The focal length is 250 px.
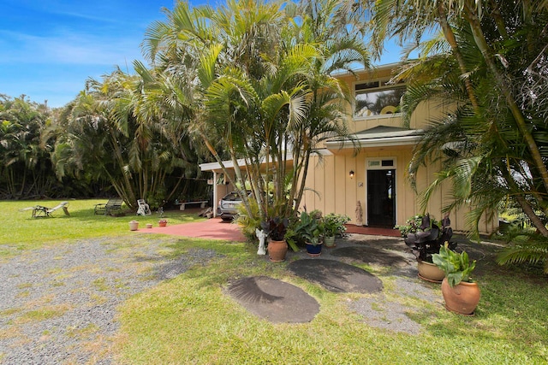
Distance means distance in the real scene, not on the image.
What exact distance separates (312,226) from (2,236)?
9800 mm

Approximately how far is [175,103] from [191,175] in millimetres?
10722

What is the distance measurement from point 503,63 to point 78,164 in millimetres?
16425

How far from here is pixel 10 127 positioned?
76.9 feet

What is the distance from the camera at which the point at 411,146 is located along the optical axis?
8148mm

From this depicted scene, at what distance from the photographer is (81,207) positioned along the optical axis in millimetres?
18078

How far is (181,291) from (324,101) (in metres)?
5.32

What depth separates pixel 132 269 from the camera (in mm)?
4965

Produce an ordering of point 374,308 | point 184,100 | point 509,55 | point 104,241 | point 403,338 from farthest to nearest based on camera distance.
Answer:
point 104,241 > point 184,100 > point 509,55 > point 374,308 > point 403,338

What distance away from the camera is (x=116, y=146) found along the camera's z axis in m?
13.5

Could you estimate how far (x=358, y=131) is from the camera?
9727mm

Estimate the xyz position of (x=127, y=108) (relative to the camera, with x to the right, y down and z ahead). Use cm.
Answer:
(-430, -218, 730)

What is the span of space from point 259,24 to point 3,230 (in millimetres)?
11223

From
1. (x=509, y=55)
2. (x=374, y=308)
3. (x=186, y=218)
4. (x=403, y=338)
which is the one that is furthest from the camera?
(x=186, y=218)

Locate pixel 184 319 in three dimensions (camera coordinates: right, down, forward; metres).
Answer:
(-1.11, 1.70, 3.11)

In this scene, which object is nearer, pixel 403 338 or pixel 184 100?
pixel 403 338

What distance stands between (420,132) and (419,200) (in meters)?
3.01

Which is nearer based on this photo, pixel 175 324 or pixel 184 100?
pixel 175 324

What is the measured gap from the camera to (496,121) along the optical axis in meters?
3.90

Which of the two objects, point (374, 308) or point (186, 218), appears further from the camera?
point (186, 218)

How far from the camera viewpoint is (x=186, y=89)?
210 inches

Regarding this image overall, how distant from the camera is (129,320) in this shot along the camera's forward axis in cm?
308

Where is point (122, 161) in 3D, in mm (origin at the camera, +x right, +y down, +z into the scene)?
(-8298, -1175, 13711)
